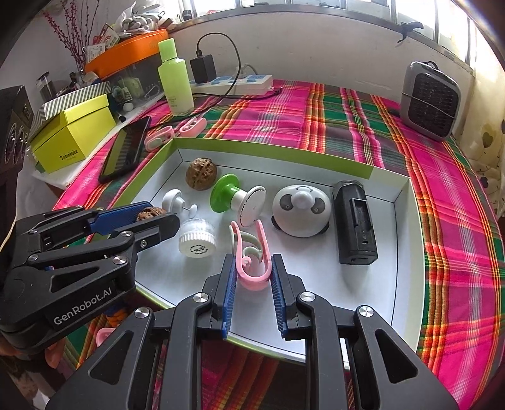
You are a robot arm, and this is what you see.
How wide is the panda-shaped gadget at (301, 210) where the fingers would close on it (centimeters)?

Around 4.5 cm

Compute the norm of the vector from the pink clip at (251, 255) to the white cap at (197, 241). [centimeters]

Around 3.7 cm

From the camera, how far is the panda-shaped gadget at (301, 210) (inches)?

Around 5.3 in

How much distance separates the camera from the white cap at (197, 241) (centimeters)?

Around 12.4 cm

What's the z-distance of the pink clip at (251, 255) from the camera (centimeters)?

Around 12.1 cm

